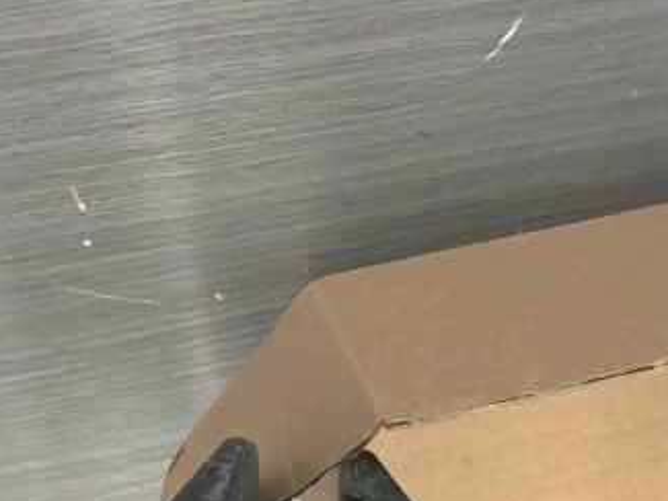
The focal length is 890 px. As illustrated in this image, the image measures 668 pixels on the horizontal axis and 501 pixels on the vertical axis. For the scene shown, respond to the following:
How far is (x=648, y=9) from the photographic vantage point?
394 millimetres

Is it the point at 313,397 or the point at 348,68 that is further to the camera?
the point at 348,68

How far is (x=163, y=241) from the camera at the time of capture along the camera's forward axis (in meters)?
0.357

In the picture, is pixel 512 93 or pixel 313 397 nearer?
pixel 313 397

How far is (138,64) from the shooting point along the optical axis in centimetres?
35.9

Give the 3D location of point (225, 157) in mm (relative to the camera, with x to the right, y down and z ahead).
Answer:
(-44, -37, 362)

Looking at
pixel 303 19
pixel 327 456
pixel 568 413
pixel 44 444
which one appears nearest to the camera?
pixel 327 456

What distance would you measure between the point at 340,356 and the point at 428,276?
3.3 cm

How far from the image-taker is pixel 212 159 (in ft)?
1.186

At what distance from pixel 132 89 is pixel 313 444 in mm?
241

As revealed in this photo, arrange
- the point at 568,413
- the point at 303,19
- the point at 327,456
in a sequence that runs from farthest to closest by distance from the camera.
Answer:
the point at 303,19 > the point at 568,413 > the point at 327,456

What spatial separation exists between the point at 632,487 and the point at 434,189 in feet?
0.657

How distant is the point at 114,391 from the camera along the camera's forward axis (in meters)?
0.350

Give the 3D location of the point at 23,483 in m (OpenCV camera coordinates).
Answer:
(-0.124, 0.093, 0.343)

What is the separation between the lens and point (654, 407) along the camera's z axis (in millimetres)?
194

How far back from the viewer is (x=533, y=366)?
0.148m

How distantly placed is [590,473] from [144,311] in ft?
0.693

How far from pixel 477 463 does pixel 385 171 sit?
0.657ft

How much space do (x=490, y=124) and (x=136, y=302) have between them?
0.536ft

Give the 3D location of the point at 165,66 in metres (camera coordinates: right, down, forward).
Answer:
(-0.067, -0.072, 0.361)

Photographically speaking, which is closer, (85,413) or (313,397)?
(313,397)

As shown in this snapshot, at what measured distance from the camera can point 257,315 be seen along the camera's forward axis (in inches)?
14.22

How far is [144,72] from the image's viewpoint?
35.9cm
